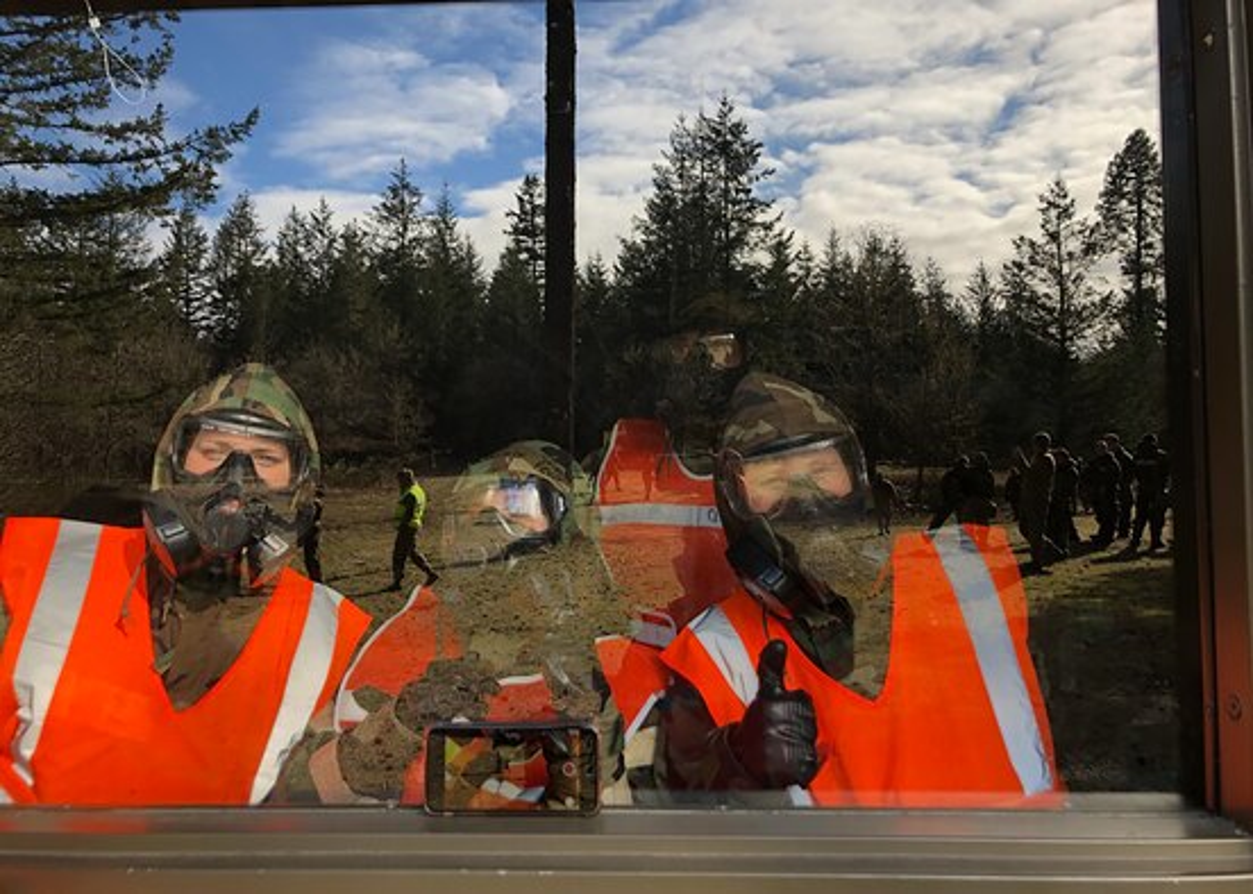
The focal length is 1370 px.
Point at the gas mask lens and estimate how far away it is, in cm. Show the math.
Pixel: (802, 482)
Edges: (743, 486), (861, 477)
Apparent size = √((861 − 743)² + (486 − 477)²) = 118 px
Real size ≈ 17.3 cm
Distance = focal length × real size / apparent size = 1370 × 17.3 / 118 = 200.9 cm
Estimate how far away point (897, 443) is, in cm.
192.0
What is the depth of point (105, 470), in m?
1.958
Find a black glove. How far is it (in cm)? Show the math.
Pixel: (777, 727)
Edges: (772, 641), (781, 786)
Apparent size = √((781 − 772)² + (786 − 641)²) = 145 px
Real size ≈ 20.7 cm
Distance = focal length × real size / apparent size = 1370 × 20.7 / 145 = 195.6 cm
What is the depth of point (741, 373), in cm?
195.1
